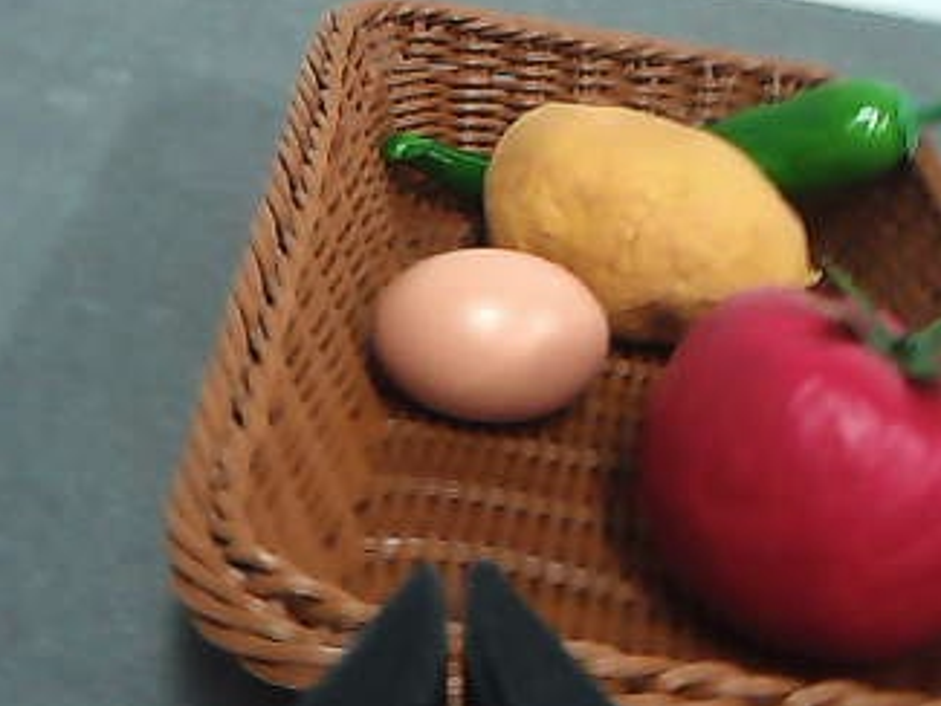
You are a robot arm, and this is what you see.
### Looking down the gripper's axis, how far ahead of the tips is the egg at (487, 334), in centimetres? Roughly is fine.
Around 18 centimetres

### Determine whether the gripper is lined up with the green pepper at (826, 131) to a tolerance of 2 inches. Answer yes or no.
No

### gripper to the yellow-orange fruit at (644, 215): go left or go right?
Right

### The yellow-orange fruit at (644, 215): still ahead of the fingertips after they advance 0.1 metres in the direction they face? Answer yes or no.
Yes

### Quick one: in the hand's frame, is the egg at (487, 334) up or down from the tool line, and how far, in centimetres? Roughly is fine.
Down by 5 centimetres

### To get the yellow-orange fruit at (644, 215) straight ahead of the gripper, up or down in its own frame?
Down

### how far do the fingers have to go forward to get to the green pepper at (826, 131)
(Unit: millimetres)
Around 285 millimetres

